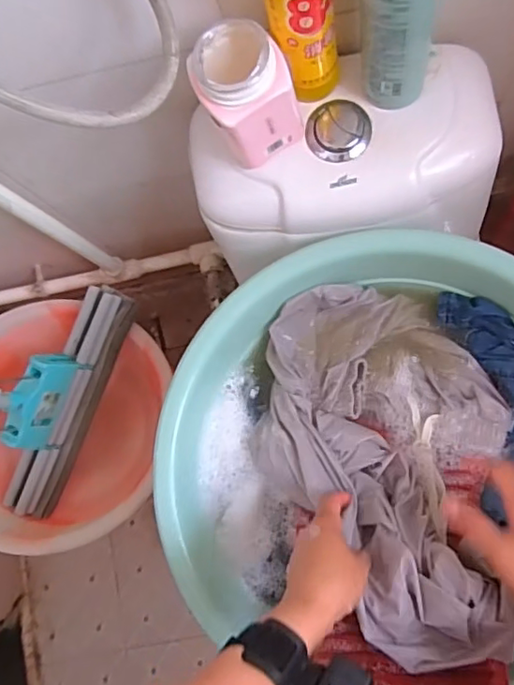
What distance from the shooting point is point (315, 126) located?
595 millimetres

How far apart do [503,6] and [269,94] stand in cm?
27.2

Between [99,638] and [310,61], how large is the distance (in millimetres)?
1143

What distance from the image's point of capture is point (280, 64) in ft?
1.663

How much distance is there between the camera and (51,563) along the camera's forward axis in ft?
4.072

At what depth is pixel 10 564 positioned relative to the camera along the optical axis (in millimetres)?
1175

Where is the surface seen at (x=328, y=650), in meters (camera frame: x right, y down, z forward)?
(0.067, 0.286, 0.518)

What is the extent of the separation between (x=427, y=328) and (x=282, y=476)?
0.231 meters

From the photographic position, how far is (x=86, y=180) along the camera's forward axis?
882mm

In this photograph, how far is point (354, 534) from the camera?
0.527 meters

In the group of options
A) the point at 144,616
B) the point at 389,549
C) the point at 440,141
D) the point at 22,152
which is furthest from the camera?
the point at 144,616

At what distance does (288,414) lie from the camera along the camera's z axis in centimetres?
60.0

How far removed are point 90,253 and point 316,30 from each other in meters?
0.580

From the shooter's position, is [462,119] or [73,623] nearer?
[462,119]

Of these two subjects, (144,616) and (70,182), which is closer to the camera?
(70,182)

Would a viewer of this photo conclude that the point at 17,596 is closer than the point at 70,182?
No

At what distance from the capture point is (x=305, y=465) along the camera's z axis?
0.566m

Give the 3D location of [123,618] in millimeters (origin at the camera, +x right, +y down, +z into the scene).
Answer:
(-271, 567, 1186)

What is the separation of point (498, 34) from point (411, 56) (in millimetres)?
176

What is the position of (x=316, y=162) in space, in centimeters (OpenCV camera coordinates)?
(6.3, -18.3, 58.2)

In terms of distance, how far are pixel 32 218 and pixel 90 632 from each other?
0.854 meters

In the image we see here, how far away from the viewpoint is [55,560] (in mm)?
1238

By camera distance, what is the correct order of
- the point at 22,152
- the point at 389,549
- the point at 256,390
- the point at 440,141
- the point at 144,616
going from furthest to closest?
the point at 144,616
the point at 22,152
the point at 256,390
the point at 440,141
the point at 389,549
